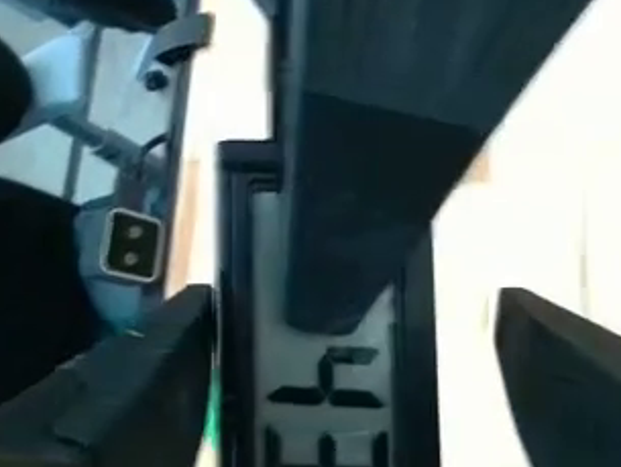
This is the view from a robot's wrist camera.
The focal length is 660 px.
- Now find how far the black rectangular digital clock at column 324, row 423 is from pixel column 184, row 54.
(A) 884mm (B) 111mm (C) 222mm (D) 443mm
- (D)
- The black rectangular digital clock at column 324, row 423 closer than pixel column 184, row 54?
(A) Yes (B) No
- (A)
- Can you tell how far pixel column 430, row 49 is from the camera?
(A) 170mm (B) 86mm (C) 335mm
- (B)
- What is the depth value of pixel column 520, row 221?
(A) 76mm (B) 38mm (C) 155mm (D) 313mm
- (D)
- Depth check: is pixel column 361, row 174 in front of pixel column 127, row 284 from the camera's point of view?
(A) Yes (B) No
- (A)
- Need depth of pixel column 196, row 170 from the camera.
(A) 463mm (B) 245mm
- (A)
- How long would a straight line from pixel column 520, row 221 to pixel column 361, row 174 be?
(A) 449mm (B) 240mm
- (B)
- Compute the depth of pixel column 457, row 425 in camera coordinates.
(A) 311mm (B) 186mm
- (A)
